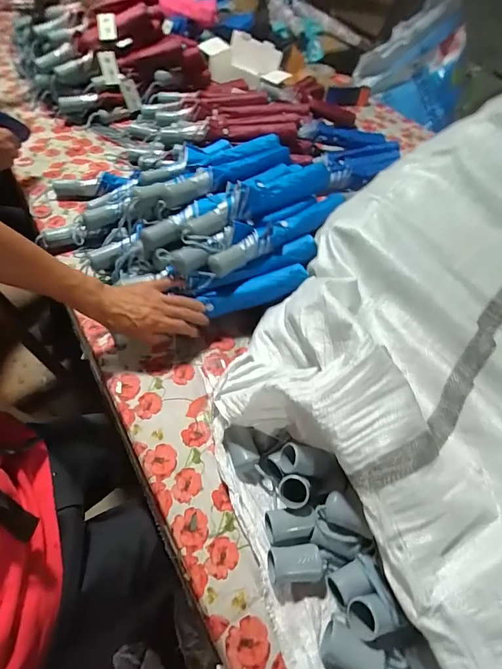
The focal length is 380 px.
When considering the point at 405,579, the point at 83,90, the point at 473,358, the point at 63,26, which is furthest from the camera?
the point at 83,90

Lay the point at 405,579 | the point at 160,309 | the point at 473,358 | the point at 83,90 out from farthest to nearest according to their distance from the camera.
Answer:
the point at 83,90
the point at 160,309
the point at 473,358
the point at 405,579

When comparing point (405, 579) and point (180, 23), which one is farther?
point (180, 23)

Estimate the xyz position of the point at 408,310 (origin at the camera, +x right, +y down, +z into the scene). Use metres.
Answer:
(0.230, -0.035, 0.556)

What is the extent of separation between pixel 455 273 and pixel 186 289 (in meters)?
0.41

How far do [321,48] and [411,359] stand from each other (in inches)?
53.19

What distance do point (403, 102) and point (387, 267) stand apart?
37.74 inches

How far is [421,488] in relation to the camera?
38.8 centimetres

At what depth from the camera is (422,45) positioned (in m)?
1.13

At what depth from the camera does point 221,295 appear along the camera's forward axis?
62.7 cm

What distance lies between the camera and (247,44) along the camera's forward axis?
116.4cm

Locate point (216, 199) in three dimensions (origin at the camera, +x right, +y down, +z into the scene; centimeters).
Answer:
(-6.1, -23.9, 67.3)

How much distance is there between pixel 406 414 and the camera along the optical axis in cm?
42.1

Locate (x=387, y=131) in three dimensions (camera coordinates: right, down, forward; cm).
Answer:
(41.2, -61.4, 115.0)

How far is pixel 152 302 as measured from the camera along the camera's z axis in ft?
1.90

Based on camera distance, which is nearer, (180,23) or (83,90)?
(83,90)

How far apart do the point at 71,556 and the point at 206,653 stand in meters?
0.43

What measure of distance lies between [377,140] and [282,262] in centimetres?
56.1

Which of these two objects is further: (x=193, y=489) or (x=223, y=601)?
(x=193, y=489)

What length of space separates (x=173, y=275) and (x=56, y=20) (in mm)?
643

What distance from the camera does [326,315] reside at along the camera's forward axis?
1.707 feet

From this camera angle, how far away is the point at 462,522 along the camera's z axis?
379mm

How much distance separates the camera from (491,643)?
335mm
